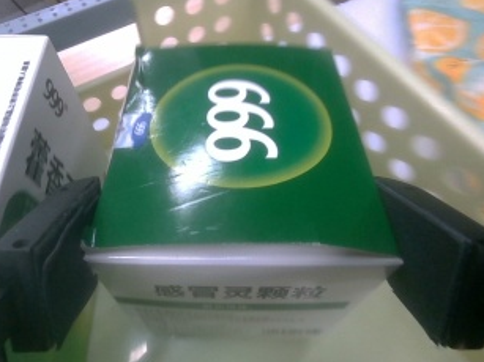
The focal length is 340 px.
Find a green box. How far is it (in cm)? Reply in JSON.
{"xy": [240, 241], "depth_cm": 7.2}
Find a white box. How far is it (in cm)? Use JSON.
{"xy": [3, 144], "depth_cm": 9.2}
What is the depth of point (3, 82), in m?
0.10
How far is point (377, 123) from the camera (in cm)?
13.3
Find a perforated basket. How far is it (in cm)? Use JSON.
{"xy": [429, 148], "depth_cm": 11.8}
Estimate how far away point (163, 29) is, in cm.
15.7
